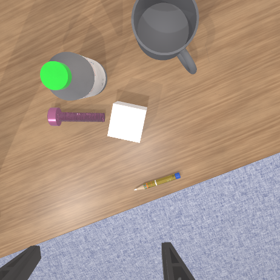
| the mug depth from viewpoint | 40 cm |
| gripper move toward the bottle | Left: 6 cm; up: 9 cm; forward: 19 cm |
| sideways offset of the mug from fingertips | Right: 5 cm |
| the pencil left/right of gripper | Right |
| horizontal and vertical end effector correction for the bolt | Left: 12 cm; up: 4 cm |
